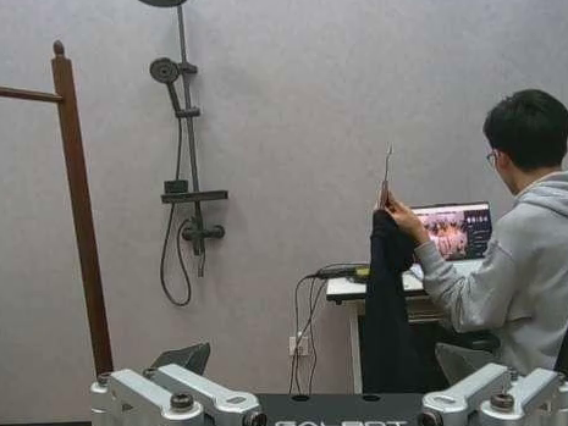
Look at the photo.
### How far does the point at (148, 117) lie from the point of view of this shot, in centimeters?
216.5 centimeters

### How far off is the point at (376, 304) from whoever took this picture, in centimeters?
108.1 centimeters

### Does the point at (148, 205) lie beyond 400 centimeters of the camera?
no

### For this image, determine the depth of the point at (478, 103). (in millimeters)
1998 millimeters

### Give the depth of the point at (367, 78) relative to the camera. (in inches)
80.6 inches

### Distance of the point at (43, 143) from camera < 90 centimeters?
no

